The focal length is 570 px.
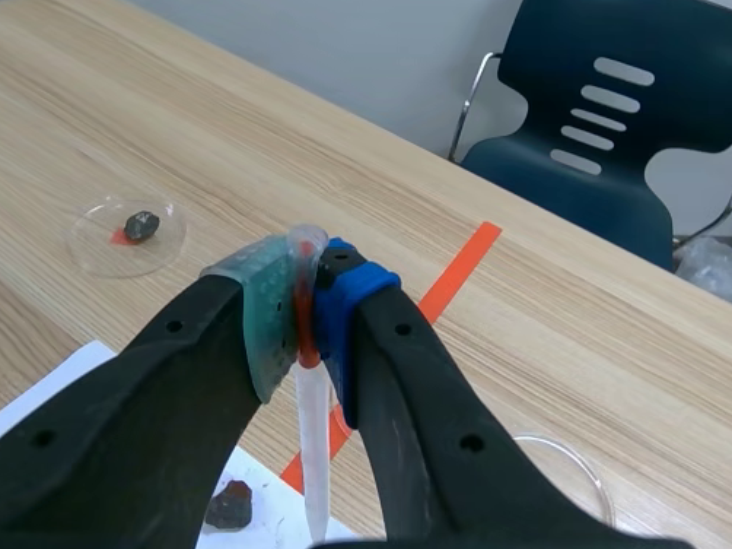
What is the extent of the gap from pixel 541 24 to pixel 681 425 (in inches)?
31.35

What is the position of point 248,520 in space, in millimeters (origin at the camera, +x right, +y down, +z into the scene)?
(-68, 142, 334)

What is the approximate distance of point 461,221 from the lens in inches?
21.96

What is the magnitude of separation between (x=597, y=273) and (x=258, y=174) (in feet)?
1.109

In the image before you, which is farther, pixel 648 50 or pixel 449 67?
pixel 449 67

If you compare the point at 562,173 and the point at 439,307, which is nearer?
the point at 439,307

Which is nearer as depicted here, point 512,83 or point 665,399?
point 665,399

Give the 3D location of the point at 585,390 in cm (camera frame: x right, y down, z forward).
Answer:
(17.1, 9.0, 44.8)

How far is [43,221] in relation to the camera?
0.468 meters

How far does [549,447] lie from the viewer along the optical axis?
0.409m

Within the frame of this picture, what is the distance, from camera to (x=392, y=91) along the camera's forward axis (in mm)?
1218

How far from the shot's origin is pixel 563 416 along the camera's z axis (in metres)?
0.429

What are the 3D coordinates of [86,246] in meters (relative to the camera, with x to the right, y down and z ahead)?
(-0.227, -0.023, 0.459)

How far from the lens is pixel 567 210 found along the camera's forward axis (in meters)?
1.089

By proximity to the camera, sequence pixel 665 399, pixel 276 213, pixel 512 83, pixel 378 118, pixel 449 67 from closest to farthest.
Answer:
pixel 665 399 → pixel 276 213 → pixel 512 83 → pixel 449 67 → pixel 378 118

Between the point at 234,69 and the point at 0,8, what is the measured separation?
1.014 ft

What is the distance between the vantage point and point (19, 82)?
59.0cm

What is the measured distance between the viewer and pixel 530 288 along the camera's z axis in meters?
0.512

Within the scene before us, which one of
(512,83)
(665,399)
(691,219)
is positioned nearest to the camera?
(665,399)

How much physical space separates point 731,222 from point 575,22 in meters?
0.969

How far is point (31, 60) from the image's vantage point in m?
0.621

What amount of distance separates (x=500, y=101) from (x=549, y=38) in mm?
222

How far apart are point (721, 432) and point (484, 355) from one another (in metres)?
0.191
